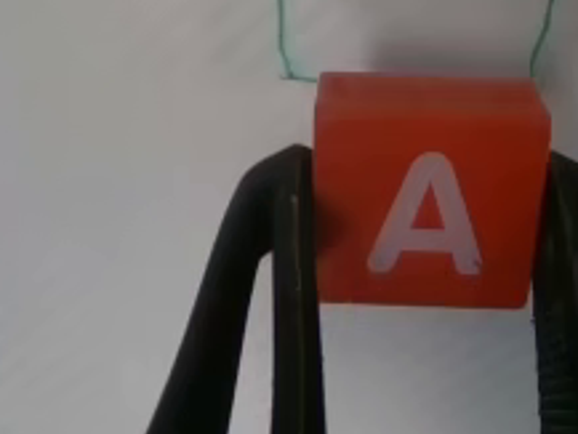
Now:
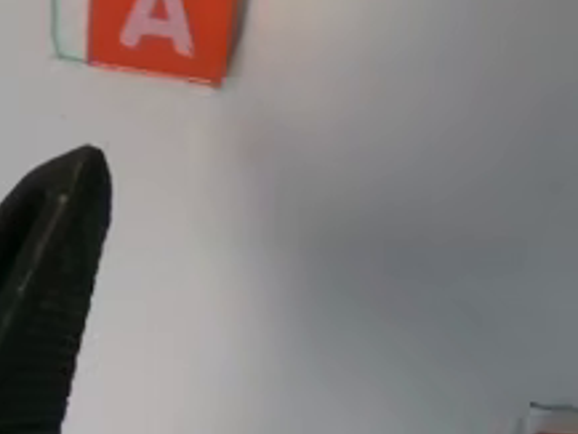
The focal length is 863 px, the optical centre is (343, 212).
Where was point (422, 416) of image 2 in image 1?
out of view
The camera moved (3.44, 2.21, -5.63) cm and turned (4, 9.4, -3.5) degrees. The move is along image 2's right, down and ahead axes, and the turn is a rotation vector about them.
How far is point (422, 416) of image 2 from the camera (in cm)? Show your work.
In image 1: out of view, so can't triangulate
Depth ≈ 24.3 cm
